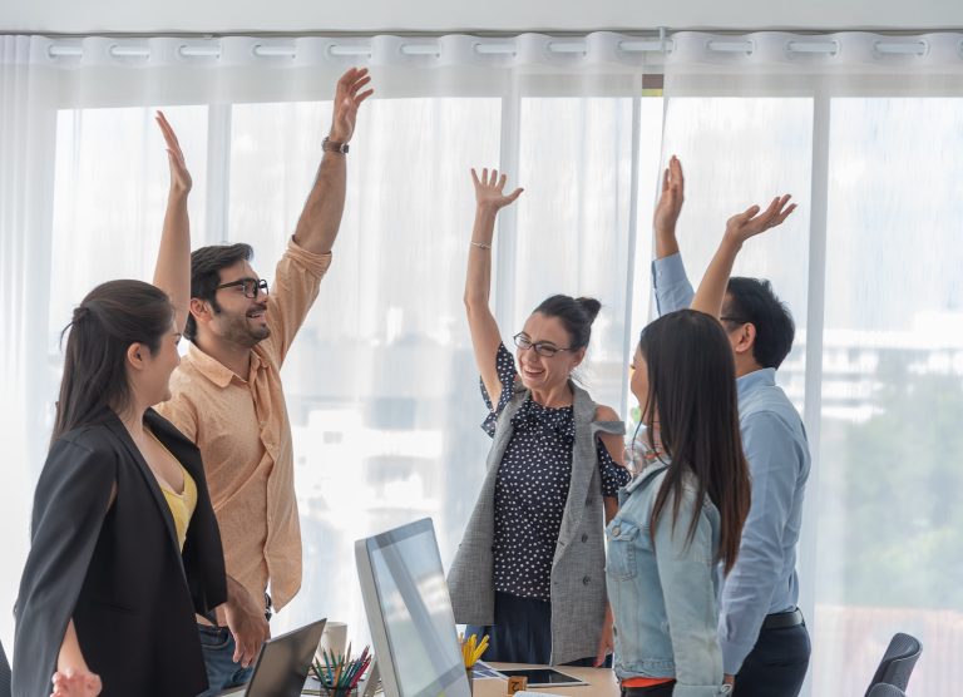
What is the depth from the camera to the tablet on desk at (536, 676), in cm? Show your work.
Edges: (497, 671), (587, 684)
True span parallel to the image plane ≈ 20.5 cm
Span in the image = sqrt((587 - 497)^2 + (684 - 671)^2) = 91 px
Focal length ≈ 1030 px
Depth = focal length * true span / span in the image = 1030 * 20.5 / 91 = 232.0 cm
